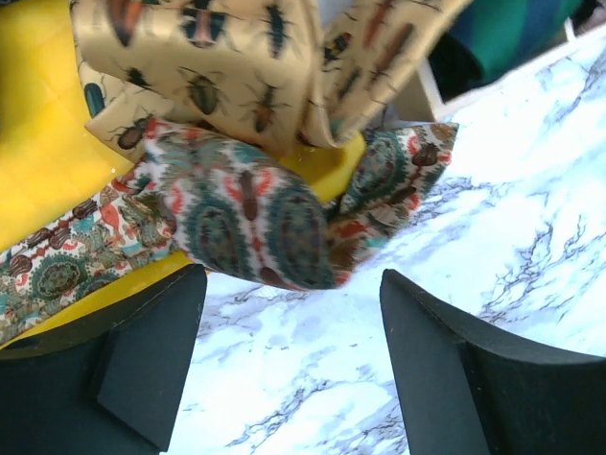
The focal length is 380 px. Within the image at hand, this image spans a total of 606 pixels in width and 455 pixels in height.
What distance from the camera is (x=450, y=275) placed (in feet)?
0.931

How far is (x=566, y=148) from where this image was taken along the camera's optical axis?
264mm

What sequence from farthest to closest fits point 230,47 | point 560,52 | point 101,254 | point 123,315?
point 101,254, point 560,52, point 230,47, point 123,315

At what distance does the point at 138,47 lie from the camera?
11.1 cm

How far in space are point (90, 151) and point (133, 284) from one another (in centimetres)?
8.6

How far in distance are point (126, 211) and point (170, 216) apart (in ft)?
0.329

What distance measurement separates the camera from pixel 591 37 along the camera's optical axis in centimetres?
19.0

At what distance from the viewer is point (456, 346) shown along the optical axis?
7.5 centimetres

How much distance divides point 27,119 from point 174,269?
121 millimetres

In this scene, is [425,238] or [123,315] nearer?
[123,315]

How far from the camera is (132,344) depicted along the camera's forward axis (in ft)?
0.298

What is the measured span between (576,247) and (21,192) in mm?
393

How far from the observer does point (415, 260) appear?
0.277 metres

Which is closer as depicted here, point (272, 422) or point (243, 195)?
point (243, 195)

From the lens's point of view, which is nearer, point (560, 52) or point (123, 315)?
point (123, 315)

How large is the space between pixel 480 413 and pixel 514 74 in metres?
0.187

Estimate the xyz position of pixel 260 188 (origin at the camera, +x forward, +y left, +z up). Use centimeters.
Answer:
(12.9, 1.5, 1.3)

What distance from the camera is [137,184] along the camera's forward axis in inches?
8.86

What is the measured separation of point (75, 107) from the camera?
220mm

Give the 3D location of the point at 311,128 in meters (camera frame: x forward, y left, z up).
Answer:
(0.136, -0.003, 0.036)

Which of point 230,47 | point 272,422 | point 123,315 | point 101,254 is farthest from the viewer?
point 272,422

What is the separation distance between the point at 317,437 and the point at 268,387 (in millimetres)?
69

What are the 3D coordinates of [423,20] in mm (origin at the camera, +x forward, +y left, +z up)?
(130, -42, 72)
